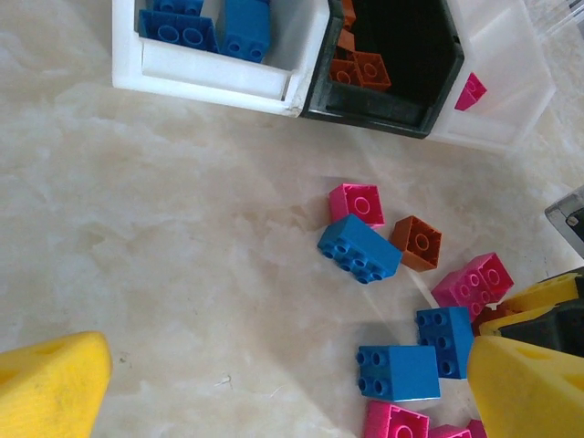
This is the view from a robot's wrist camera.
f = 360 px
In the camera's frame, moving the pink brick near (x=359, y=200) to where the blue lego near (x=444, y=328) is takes 5.8cm to the right, 9.1cm down and 1.1cm back.
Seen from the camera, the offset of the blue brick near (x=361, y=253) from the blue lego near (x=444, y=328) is 6.2cm to the left, 5.5cm up and 1.5cm back.
